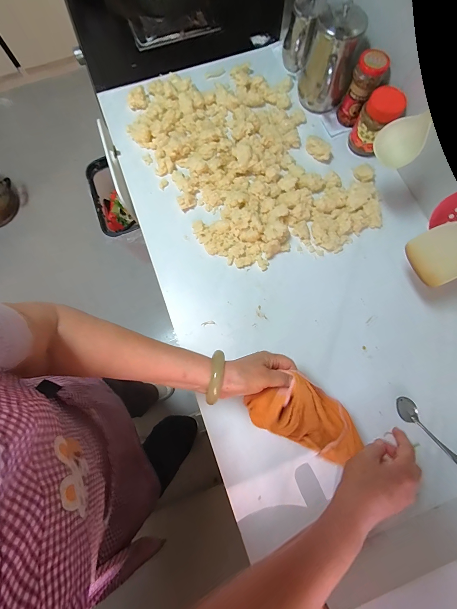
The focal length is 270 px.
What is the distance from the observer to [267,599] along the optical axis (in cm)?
27.0

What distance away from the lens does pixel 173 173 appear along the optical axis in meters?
0.632

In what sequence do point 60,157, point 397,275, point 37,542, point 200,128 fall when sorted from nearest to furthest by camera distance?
1. point 37,542
2. point 397,275
3. point 200,128
4. point 60,157

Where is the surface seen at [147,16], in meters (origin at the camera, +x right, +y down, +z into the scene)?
(-0.215, -0.762, 0.726)

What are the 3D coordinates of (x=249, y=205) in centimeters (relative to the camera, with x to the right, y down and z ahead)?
(4.4, -21.1, 58.6)

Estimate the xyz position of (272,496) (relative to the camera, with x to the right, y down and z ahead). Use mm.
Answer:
(76, 334, 477)

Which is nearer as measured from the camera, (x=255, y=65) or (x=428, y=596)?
(x=428, y=596)

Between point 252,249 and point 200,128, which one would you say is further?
point 200,128

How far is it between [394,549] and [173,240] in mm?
667

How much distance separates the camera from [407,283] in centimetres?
57.5

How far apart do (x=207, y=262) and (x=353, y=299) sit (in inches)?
12.24

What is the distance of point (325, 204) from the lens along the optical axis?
0.588 meters

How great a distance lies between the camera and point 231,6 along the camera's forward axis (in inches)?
42.14

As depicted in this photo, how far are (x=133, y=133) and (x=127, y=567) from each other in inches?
35.31

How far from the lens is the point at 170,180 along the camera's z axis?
635 millimetres

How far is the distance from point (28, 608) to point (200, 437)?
1111 millimetres

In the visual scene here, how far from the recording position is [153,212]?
0.626m

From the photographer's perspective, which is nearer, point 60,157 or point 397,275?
point 397,275

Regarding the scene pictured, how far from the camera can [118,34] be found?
0.755 meters

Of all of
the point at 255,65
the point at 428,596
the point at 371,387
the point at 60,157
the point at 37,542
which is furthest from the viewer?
the point at 60,157

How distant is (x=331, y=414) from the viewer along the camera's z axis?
42.9cm

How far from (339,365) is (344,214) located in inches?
12.40

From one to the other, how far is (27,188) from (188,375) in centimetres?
179.2
